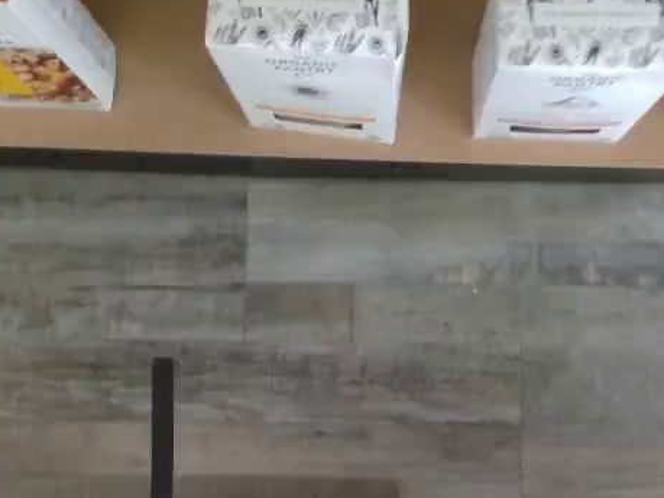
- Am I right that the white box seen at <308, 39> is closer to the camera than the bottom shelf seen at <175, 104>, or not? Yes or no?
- Yes
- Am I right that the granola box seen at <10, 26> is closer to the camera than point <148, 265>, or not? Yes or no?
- Yes
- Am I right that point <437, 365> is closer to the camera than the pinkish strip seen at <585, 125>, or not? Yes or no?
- No
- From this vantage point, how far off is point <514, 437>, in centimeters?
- 74.8 cm
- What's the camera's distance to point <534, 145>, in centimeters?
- 71.3 cm
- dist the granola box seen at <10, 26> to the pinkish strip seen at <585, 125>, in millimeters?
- 404 mm
